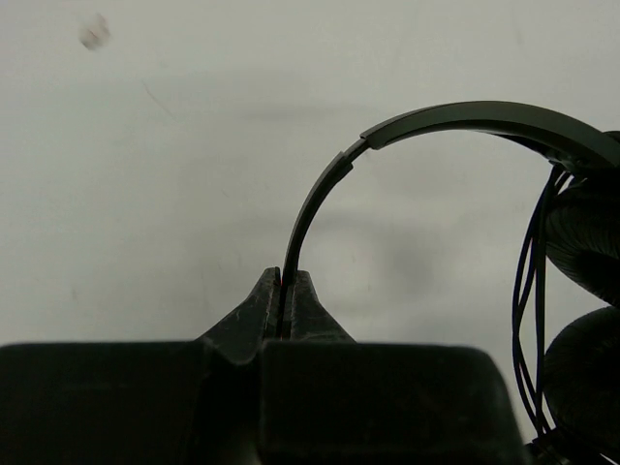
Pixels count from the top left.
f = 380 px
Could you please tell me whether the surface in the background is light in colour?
Yes, it's light.
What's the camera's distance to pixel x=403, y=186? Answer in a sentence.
The camera is 325 mm from pixel x=403, y=186.
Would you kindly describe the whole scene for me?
A dark pair of headphones with a curved headband, padded ear cushions and a thin black cable is seen against a pale, slightly marked surface. The ear cushions are at the right edge, partly out of view. The dark gripper fills the bottom of the picture, with its fingertips meeting at one end of the headband's curve.
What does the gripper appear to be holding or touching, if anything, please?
The headband of a pair of headphones.
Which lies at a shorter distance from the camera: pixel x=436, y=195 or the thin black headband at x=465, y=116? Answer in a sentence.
The closer one is the thin black headband at x=465, y=116.
